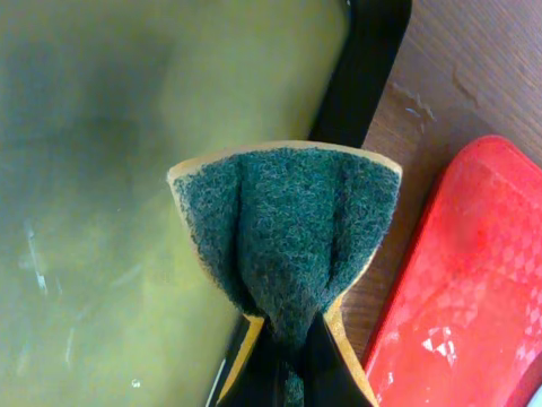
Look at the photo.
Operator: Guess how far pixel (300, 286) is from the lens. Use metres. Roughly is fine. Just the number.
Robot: 0.08
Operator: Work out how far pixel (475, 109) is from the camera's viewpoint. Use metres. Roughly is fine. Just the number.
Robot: 0.24
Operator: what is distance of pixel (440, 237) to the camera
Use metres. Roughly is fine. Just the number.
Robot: 0.24
